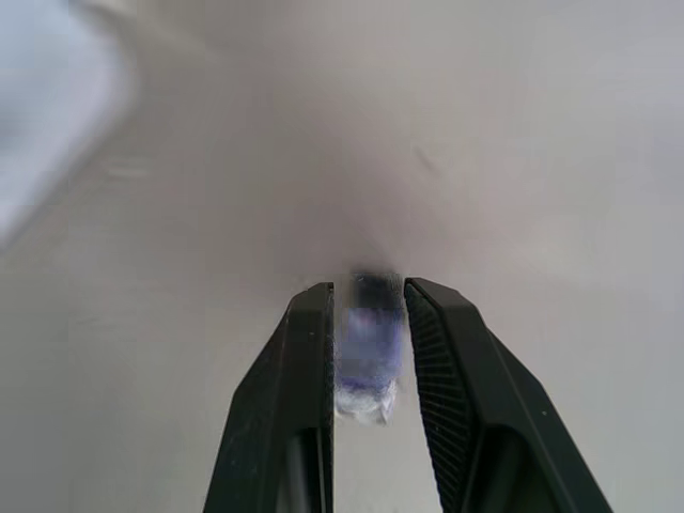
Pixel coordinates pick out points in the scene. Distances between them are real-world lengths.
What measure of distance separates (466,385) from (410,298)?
0.106 ft

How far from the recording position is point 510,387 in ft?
0.202

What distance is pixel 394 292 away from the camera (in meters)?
0.117

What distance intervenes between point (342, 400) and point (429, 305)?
0.040m

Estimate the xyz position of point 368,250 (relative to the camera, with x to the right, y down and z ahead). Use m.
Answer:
(0.009, -0.002, 0.118)

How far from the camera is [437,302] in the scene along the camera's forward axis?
3.04 inches

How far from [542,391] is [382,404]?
0.167 ft

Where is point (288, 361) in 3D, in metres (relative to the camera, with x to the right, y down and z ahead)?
(-0.008, 0.017, 0.067)

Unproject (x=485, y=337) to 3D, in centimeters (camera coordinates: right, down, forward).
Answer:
(2.4, 1.3, 6.9)

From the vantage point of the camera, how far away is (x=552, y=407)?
0.199 ft

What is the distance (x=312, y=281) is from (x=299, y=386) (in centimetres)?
5.4

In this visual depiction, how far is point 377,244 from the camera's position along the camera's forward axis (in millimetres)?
119

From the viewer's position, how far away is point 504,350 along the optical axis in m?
0.067

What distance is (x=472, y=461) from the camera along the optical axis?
61 mm

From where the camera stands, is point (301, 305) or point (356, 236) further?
point (356, 236)

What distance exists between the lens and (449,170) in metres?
0.121

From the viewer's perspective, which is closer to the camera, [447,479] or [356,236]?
[447,479]

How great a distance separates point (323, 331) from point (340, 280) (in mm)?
46

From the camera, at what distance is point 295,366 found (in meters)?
0.066
